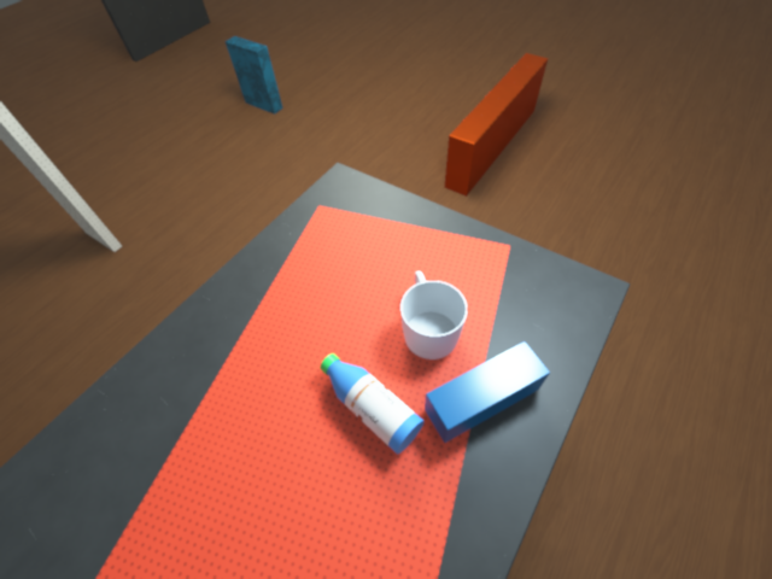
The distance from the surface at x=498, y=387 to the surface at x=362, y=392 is 18 cm.
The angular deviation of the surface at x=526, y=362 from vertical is 90 degrees.
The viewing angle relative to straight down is 35 degrees.
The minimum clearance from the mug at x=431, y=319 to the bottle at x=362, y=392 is 8 cm.
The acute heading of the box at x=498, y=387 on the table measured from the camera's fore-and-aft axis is 66 degrees.
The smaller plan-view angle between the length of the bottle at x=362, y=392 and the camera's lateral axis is 43 degrees.
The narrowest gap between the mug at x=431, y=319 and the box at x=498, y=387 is 5 cm.
